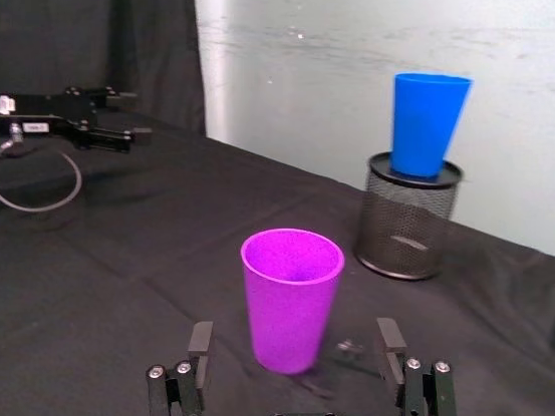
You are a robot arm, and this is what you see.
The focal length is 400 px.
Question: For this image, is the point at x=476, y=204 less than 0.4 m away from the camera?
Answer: Nope

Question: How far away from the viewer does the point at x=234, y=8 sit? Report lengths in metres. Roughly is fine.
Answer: It's about 0.99 m away.

